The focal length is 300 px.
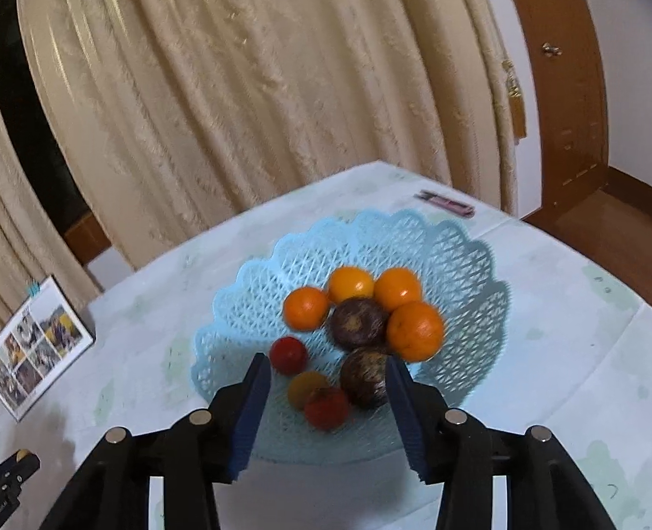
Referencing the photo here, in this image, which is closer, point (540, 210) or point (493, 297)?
point (493, 297)

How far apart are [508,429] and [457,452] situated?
10.8 cm

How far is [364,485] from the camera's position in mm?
132

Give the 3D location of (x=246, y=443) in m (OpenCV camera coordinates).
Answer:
(-0.024, 0.053, 0.074)

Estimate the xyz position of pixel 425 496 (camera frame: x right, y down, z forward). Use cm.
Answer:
(5.4, 12.2, 11.6)

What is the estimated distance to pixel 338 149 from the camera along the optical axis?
0.770 m

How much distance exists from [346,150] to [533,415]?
0.768 meters

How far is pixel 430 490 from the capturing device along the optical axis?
11.7 cm

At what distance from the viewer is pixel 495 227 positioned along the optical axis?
27.7 cm

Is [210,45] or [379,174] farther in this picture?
[210,45]

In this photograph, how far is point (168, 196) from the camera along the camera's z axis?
0.588 meters

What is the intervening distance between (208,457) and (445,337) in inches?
6.58

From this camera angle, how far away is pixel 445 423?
69 millimetres

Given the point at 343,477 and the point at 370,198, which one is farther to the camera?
the point at 370,198

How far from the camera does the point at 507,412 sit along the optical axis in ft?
0.443

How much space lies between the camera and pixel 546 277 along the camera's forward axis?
0.201 metres

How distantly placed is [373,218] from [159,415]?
0.271m

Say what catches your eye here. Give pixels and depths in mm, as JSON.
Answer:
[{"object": "light blue lattice basket", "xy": [454, 251], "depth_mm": 207}, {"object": "yellow fruit", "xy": [305, 387], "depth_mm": 175}, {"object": "small red tomato", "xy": [288, 354], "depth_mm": 205}]
